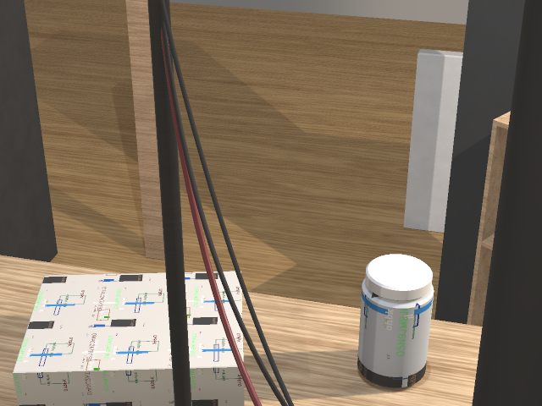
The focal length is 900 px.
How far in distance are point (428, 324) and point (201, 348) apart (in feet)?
0.725

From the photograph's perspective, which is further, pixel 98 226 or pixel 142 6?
pixel 98 226

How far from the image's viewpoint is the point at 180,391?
74.7cm

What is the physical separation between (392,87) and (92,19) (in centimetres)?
187.8

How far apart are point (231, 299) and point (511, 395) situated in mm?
201

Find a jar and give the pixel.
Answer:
(395, 320)

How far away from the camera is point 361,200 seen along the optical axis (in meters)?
3.199

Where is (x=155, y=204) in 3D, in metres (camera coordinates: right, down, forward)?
(-0.353, 0.004, 2.753)

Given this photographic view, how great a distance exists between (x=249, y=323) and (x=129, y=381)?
18.8 centimetres

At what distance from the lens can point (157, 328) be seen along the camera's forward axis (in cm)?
89.9

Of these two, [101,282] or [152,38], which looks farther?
[101,282]

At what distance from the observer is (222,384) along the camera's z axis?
33.72 inches

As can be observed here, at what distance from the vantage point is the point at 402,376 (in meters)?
0.888

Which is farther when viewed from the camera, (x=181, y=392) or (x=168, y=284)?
(x=181, y=392)

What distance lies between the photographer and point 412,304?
850 mm

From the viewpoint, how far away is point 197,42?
4719 mm

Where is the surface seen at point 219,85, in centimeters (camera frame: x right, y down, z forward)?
(-23.8, -54.9, 418.4)

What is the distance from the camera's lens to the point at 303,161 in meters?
3.476
